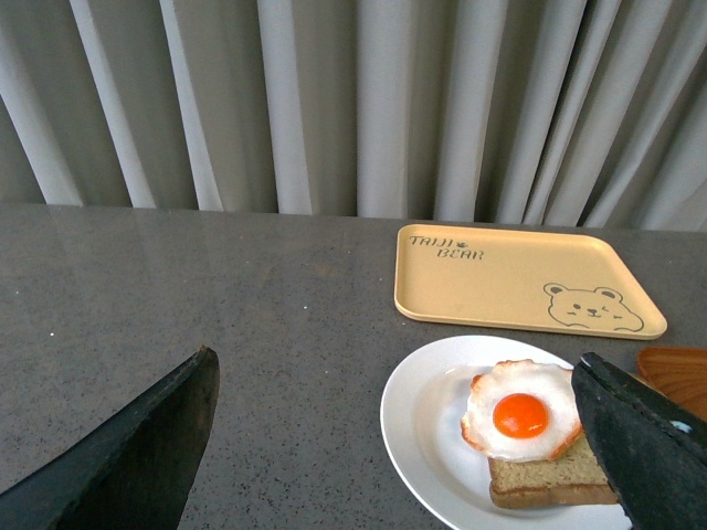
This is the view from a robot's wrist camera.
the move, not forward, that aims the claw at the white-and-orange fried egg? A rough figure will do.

right by 12 cm, then down by 19 cm

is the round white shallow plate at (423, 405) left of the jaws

no

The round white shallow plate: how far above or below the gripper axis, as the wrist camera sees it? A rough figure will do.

down by 22 cm

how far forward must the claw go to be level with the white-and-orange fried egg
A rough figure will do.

15 cm

